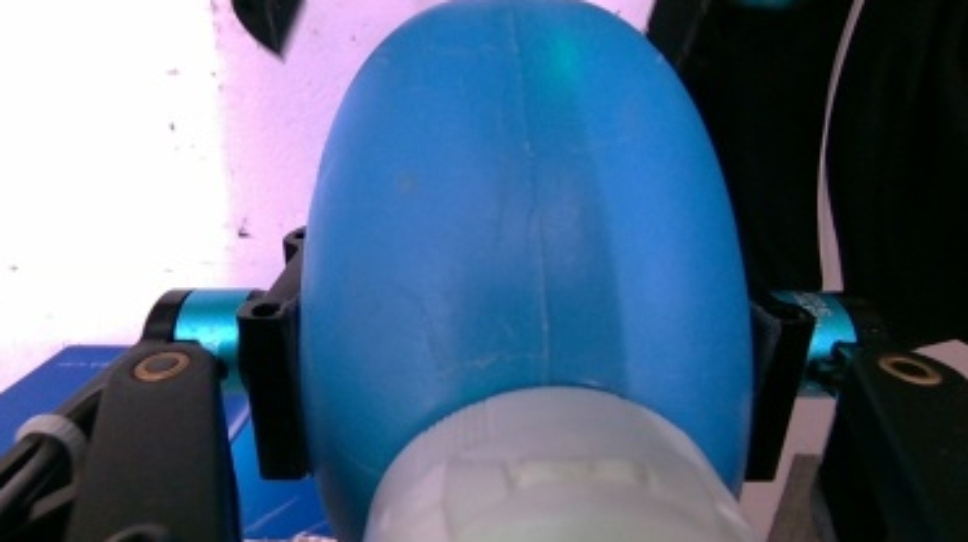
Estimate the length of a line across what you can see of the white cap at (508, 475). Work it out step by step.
Actual size ≈ 3.5 cm
Endpoints: (385, 475), (714, 475)
Size in the image = 714 − 385 = 329 px
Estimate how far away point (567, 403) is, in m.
0.064
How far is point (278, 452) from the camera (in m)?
0.086
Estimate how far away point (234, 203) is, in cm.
34.8
